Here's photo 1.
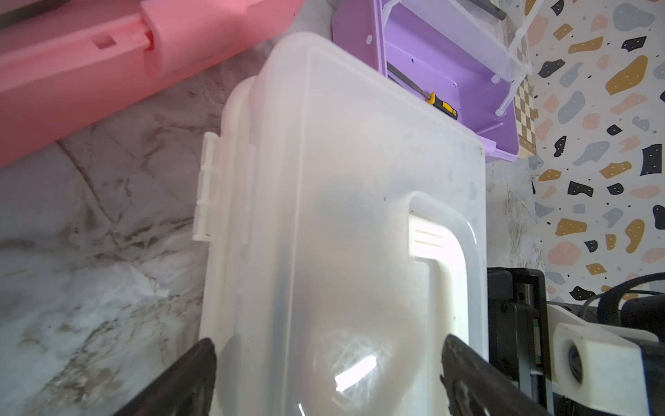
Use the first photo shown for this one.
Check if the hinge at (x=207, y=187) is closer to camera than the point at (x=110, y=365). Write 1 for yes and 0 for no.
1
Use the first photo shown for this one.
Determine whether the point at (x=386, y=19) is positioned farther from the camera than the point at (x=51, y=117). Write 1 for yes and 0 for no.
1
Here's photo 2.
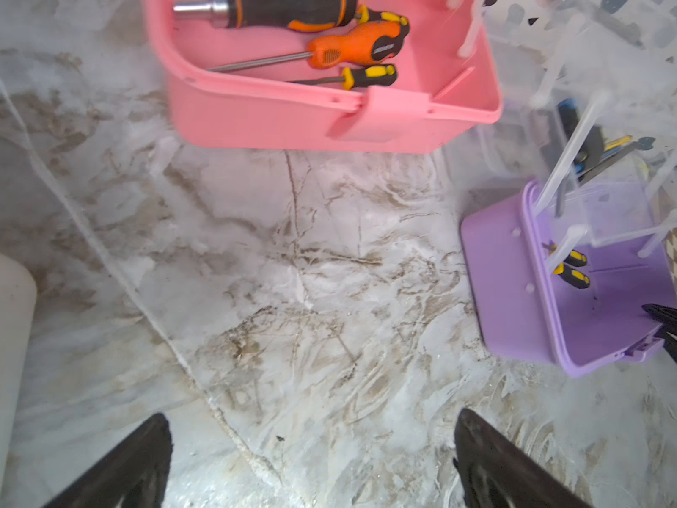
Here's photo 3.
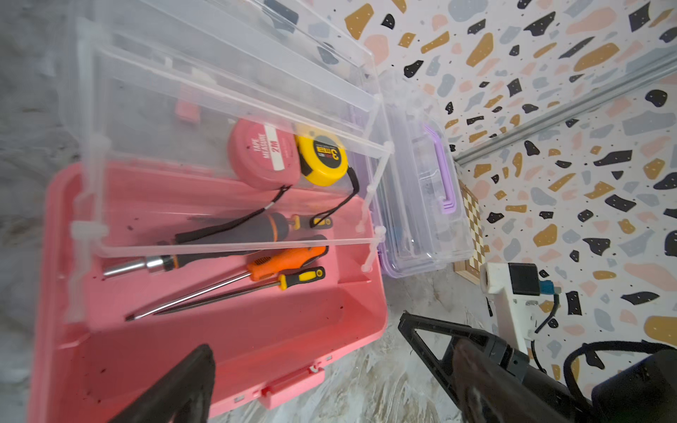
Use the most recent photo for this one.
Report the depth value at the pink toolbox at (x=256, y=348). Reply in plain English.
The camera is 24.4 cm from the pink toolbox at (x=256, y=348).
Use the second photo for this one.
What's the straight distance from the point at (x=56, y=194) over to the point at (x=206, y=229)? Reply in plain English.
Straight line: 8.2 cm.
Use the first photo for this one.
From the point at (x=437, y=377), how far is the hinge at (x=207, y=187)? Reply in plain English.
Best guess: 14.8 cm.
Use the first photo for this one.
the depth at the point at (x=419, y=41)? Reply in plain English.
Approximately 30.2 cm.
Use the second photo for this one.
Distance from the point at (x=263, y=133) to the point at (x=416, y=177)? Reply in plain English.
Estimated: 16.6 cm.
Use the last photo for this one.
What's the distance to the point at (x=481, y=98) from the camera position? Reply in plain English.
It's roughly 57.8 cm from the lens.
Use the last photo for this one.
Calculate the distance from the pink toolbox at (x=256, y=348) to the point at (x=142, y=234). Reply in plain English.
I'd say 14.6 cm.
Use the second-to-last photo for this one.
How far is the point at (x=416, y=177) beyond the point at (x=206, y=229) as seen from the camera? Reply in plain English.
About 11.1 cm.
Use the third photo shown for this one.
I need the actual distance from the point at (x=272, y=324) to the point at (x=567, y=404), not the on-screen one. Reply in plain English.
They're about 27.4 cm apart.
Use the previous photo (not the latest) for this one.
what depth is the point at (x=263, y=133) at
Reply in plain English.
Looks like 19.7 cm.
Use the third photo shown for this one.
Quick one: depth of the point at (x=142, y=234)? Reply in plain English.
20.5 cm.
